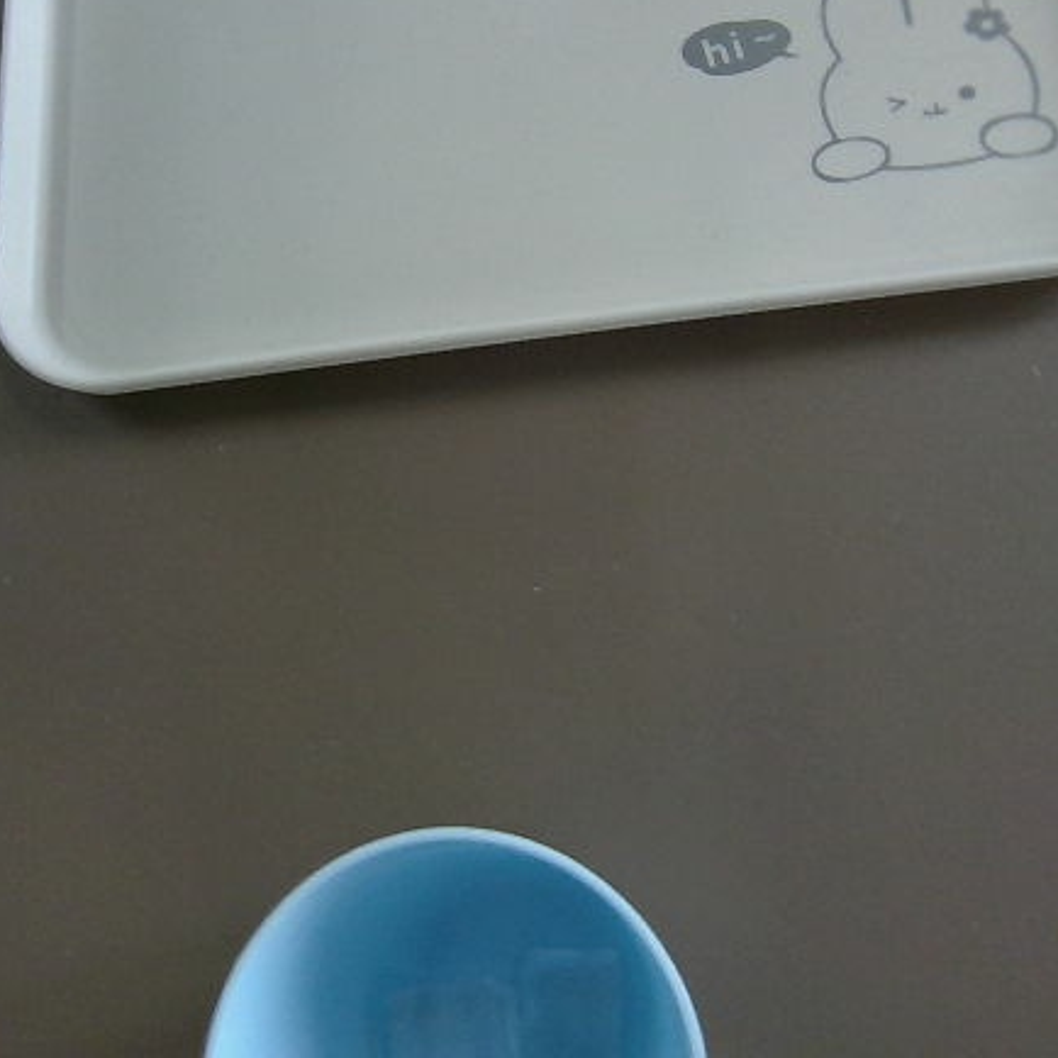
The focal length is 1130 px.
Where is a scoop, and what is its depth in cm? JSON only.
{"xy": [454, 942], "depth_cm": 23.7}
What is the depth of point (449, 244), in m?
0.297
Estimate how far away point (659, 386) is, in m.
0.280
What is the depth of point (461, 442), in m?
0.283
